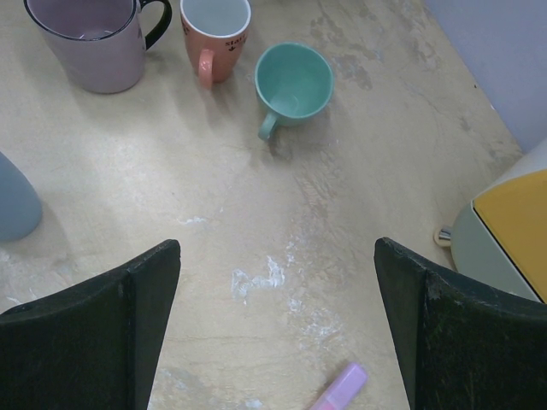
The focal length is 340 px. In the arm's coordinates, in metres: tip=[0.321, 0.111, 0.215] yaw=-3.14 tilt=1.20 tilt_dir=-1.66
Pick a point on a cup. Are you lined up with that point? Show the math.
Cup: pixel (215, 25)
Spot straight below the gripper: (232, 282)
Offset right in the image ≈ -0.034 m
Offset up in the image ≈ 0.263 m
Image right, in the arm's axes = (cos(yaw), sin(yaw)) = (cos(-3.14), sin(-3.14)) = (-1.000, -0.002)
Image up, in the arm's axes = (-sin(yaw), cos(yaw)) = (0.002, -1.000)
Move = offset right × image right + offset up × image up = -0.034 × (-1.000, -0.002) + 0.263 × (0.002, -1.000) = (0.035, -0.263) m
Goal = tip + move = (0.321, 0.111) + (0.035, -0.263) = (0.356, -0.152) m
Length of the move = √(0.035² + (-0.263)²) = 0.265 m
Lined up (within 0.02 m)? 0.265 ≥ 0.02, so no
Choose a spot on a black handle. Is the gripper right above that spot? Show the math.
Black handle: pixel (158, 30)
Spot straight below the gripper: (232, 282)
Offset right in the image ≈ -0.095 m
Offset up in the image ≈ 0.263 m
Image right, in the arm's axes = (cos(yaw), sin(yaw)) = (cos(-3.14), sin(-3.14)) = (-1.000, -0.002)
Image up, in the arm's axes = (-sin(yaw), cos(yaw)) = (0.002, -1.000)
Move = offset right × image right + offset up × image up = -0.095 × (-1.000, -0.002) + 0.263 × (0.002, -1.000) = (0.096, -0.263) m
Goal = tip + move = (0.321, 0.111) + (0.096, -0.263) = (0.417, -0.152) m
Length of the move = √(0.096² + (-0.263)²) = 0.280 m
Lined up (within 0.02 m)? 0.280 ≥ 0.02, so no
